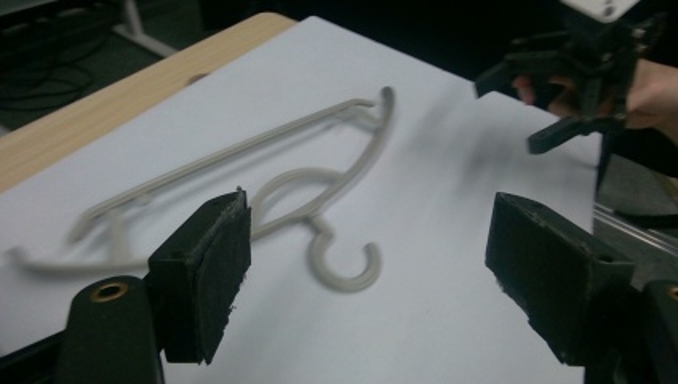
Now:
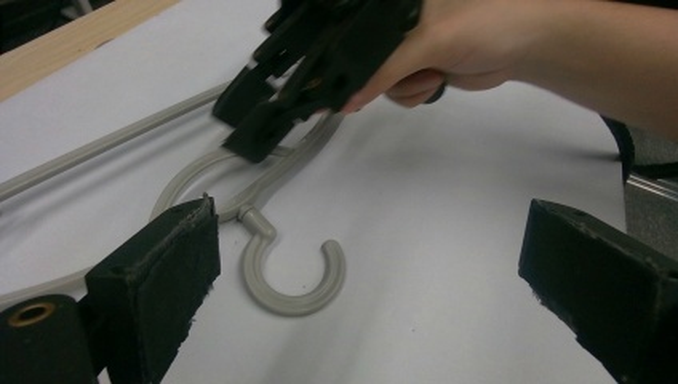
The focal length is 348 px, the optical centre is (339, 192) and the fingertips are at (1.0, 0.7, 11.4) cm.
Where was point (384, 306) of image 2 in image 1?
[408, 292]
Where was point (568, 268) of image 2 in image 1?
[523, 254]
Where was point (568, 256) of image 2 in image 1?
[523, 248]
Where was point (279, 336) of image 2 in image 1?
[334, 305]
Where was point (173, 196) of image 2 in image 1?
[258, 202]
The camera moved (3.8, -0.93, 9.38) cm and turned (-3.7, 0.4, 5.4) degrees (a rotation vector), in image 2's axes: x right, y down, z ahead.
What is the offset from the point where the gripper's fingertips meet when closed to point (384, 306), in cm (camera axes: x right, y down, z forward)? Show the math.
Match in image 1: (408, 292)
Lens distortion: small
With the camera's turn undone = (408, 292) rotated by (3.7, -0.4, -5.4) degrees = (412, 261)
Parallax in y = 261 − 306 = -45 px
Pixels from centre = 261 − 192 = 69 px
Depth = (focal length × move down − pixels from centre × move ahead) / parallax = (348 × (-0.93) − 69 × 9.38) / (-45) = (-323.64 − 647.22) / (-45) = -970.86 / (-45) = 21.6 cm
Right of the camera = (x − centre x) × depth / focal length = (384 − 339) × 21.6 / 348 = 2.8 cm
Down from the camera = (y − centre y) × depth / focal length = (306 − 192) × 21.6 / 348 = 7.1 cm
From the fingertips = (right, down, depth) − fingertips = (2.8, 7.1, 21.6) − (1.0, 0.7, 11.4) = (1.8, 6.4, 10.2) cm
Between the fingers? no
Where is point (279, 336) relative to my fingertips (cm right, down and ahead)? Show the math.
Match in image 1: (334, 305)
Lens distortion: small
With the camera's turn undone = (334, 305) rotated by (3.7, -0.4, -5.4) degrees = (341, 281)
Parallax in x = 341 − 279 = 62 px
Pixels from centre = 341 − 339 = 2 px
Depth = (focal length × move right − pixels from centre × move ahead) / parallax = (348 × 3.8 − 2 × 9.38) / 62 = (1322.4 − 18.76) / 62 = 1303.64 / 62 = 21.0 cm
Right of the camera = (x − centre x) × depth / focal length = (279 − 339) × 21.0 / 348 = -3.6 cm
Down from the camera = (y − centre y) × depth / focal length = (336 − 192) × 21.0 / 348 = 8.7 cm
From the fingertips = (right, down, depth) − fingertips = (-3.6, 8.7, 21.0) − (1.0, 0.7, 11.4) = (-4.6, 8.0, 9.6) cm
Between the fingers? no
